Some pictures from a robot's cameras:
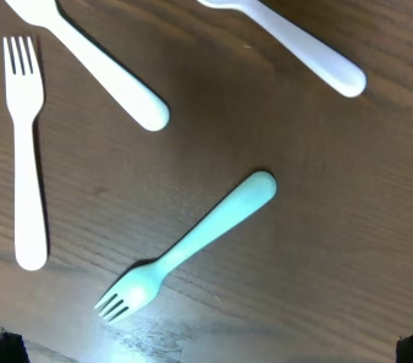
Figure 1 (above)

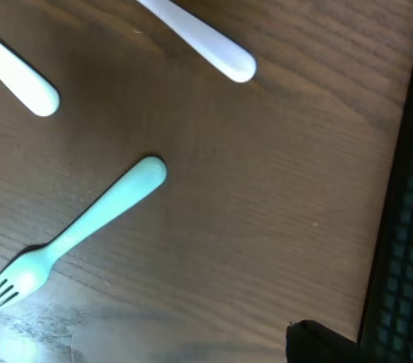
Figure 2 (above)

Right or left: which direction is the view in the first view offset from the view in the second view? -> Left.
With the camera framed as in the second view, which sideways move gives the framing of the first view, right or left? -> Left.
